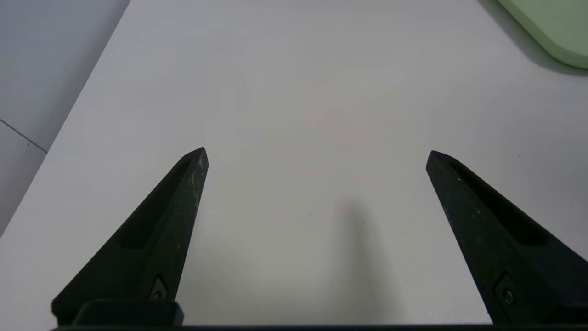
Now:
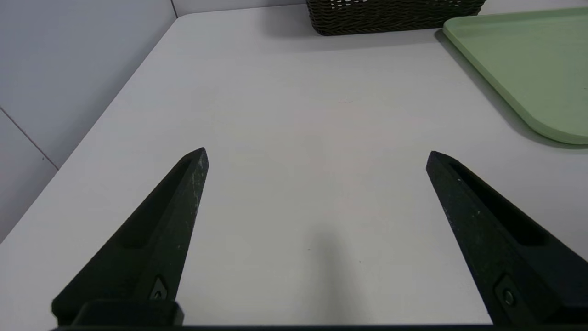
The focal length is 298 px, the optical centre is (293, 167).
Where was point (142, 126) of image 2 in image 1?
[125, 98]
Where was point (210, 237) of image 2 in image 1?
[206, 210]
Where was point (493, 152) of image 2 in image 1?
[507, 89]
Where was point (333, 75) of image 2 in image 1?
[325, 16]
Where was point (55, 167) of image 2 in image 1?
[43, 151]
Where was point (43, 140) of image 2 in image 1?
[23, 124]
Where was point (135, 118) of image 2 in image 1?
[117, 90]
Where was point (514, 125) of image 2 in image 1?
[531, 54]
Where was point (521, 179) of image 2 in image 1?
[538, 118]
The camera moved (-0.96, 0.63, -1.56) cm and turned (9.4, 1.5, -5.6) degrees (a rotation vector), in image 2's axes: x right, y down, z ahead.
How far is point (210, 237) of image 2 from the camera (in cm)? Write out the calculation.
Match in image 1: (206, 210)
Lens distortion: small
Without the rotation = (206, 210) rotated by (-9.4, -1.5, 5.6) degrees = (188, 252)
Parallax in x = 188 - 210 = -22 px
Pixels from centre = 188 - 293 = -105 px
Depth = (focal length × move right - pixels from centre × move ahead) / parallax = (298 × (-0.96) - (-105) × (-1.56)) / (-22) = (-286.08 - 163.8) / (-22) = -449.88 / (-22) = 20.4 cm
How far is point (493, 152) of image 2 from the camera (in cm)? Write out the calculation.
Match in image 1: (507, 89)
Lens distortion: small
Without the rotation = (507, 89) rotated by (-9.4, -1.5, 5.6) degrees = (495, 160)
Parallax in y = 160 - 152 = 8 px, too small to triangulate
Depth ≈ 24.2 cm
